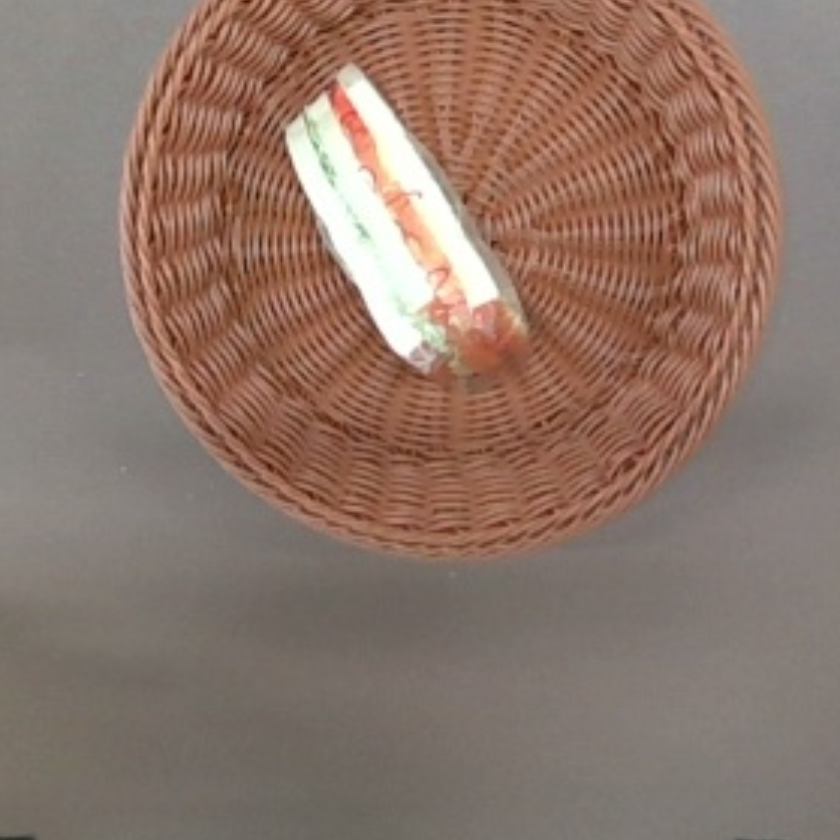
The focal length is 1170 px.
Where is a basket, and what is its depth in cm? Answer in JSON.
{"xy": [654, 395], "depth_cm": 55.5}
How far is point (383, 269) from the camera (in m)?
0.466
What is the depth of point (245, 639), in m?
0.627
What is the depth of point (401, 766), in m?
0.646
